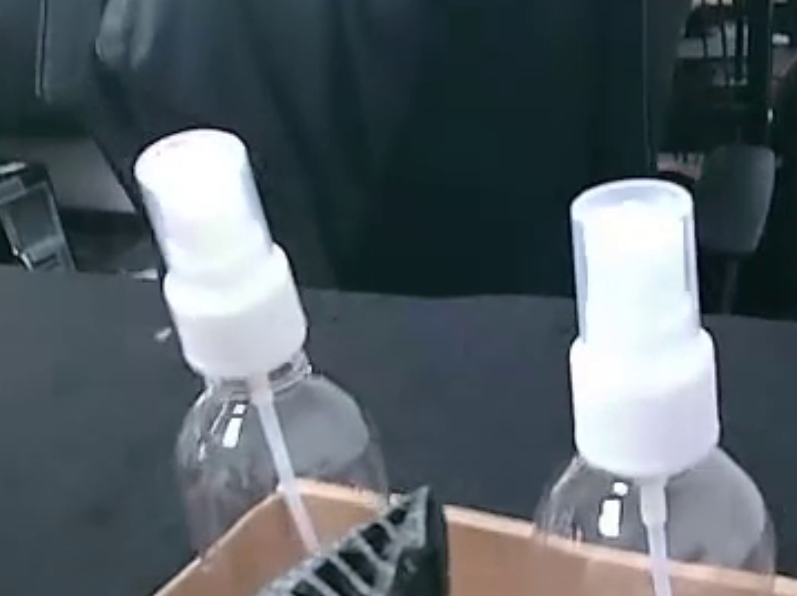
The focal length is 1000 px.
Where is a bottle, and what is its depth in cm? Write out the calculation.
Position in the image: (272, 428)
Opposite edges: (213, 133), (292, 527)
Apparent size = √((292 - 213)² + (527 - 133)²) = 402 px
Physical size ≈ 7.4 cm
Depth = focal length × physical size / apparent size = 1000 × 7.4 / 402 = 18.4 cm
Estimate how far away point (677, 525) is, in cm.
14.5
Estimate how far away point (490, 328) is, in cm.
39.8
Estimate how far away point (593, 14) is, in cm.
61.2
